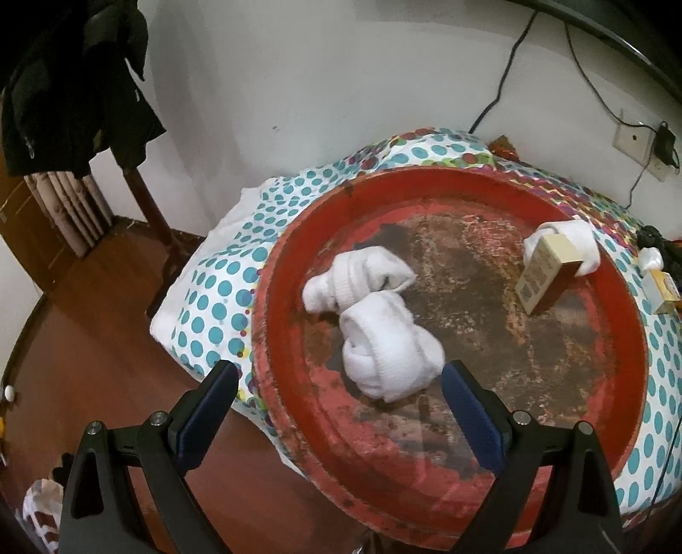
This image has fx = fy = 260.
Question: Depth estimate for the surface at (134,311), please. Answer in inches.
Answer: It's roughly 40.0 inches from the lens.

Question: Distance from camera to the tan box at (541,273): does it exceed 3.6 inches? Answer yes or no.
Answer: yes

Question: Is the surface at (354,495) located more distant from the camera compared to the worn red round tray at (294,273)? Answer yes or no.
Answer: no

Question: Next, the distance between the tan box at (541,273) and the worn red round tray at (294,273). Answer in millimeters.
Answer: Looks like 188 millimeters.

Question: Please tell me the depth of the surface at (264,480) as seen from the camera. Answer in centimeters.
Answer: The surface at (264,480) sits about 60.1 centimeters away.

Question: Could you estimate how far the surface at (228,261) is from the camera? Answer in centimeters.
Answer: That's 38.6 centimeters.

